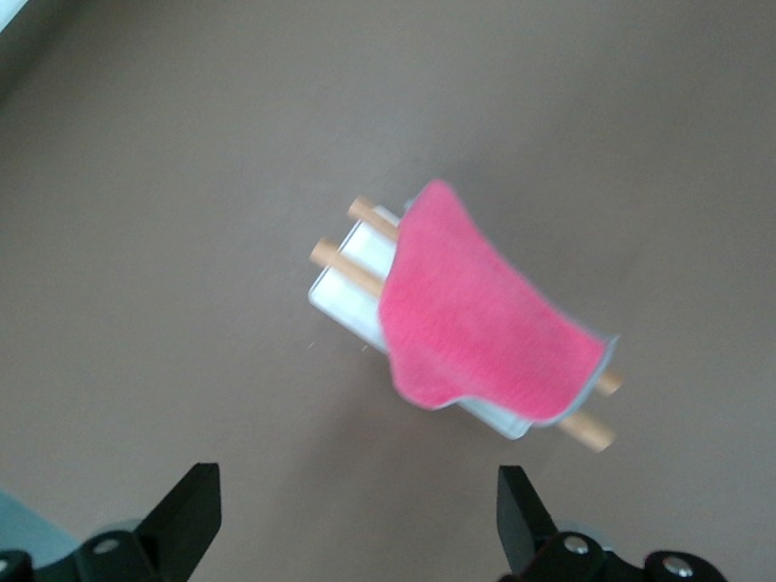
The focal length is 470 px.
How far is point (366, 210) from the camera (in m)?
0.335
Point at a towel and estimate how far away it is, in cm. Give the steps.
Position in the image: (473, 332)
Endpoints: (394, 261), (560, 417)
Size in the image = sqrt((560 - 394)^2 + (417 - 261)^2) = 228 px
Real size: about 14.8 cm
Distance from the camera = focal length * real size / size in the image = 470 * 14.8 / 228 = 30.5 cm
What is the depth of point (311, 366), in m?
0.431
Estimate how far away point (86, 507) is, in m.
0.415
